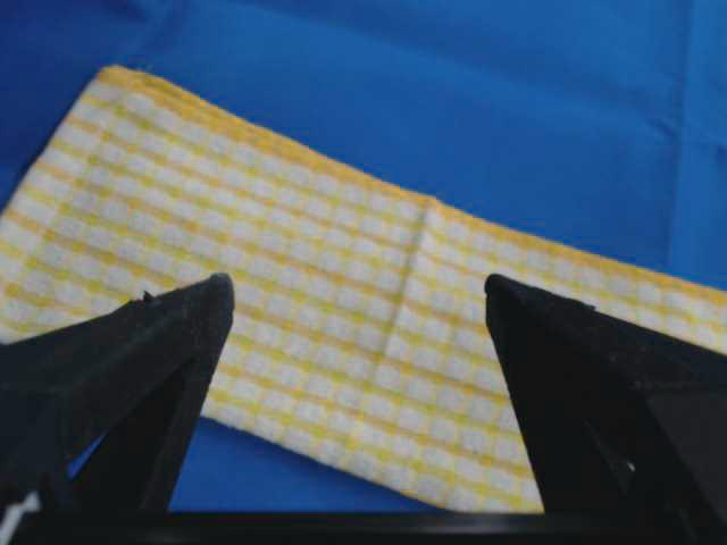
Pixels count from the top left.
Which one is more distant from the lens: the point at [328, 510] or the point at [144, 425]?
The point at [328, 510]
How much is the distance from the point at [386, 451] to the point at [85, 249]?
15.0 centimeters
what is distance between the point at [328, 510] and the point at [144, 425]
17.0 centimeters
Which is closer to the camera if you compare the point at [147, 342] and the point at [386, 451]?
The point at [147, 342]
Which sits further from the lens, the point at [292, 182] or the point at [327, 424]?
The point at [292, 182]
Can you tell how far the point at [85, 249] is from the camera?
30.2 centimeters
